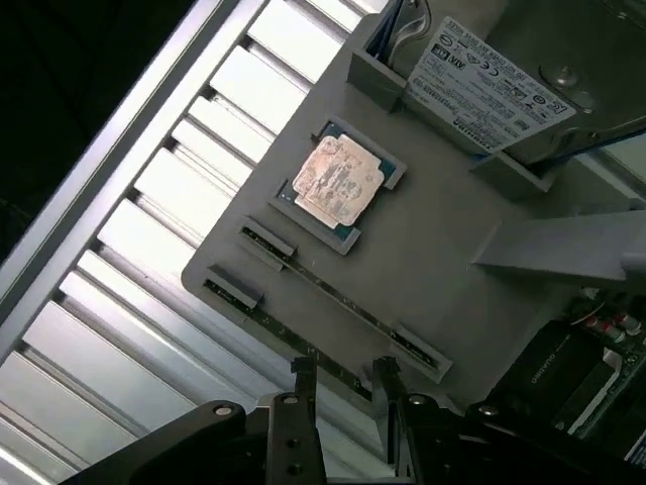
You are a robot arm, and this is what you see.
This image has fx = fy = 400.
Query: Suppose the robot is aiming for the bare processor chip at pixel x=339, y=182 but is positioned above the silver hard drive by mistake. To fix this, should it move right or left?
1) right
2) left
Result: 2
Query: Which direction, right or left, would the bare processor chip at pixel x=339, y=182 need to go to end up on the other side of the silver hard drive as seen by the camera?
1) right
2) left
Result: 1
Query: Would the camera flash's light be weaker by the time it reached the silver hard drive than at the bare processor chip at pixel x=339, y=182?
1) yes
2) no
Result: 2
